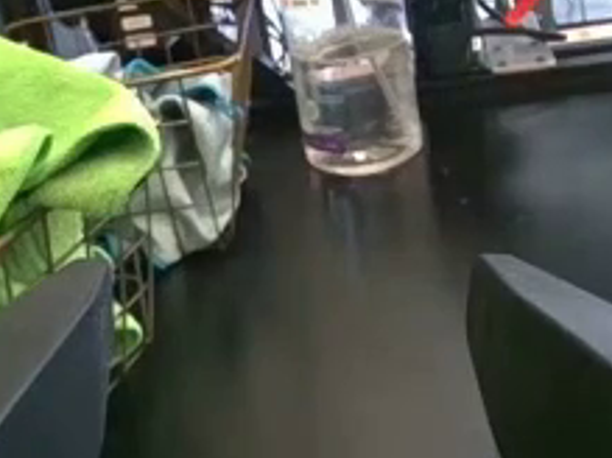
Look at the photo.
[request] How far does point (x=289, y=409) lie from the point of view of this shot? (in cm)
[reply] 41.5
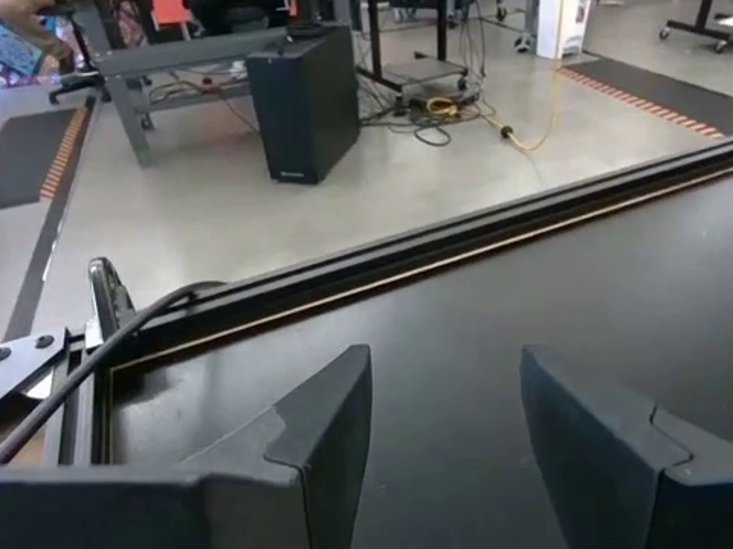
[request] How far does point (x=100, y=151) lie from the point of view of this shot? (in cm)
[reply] 276.8
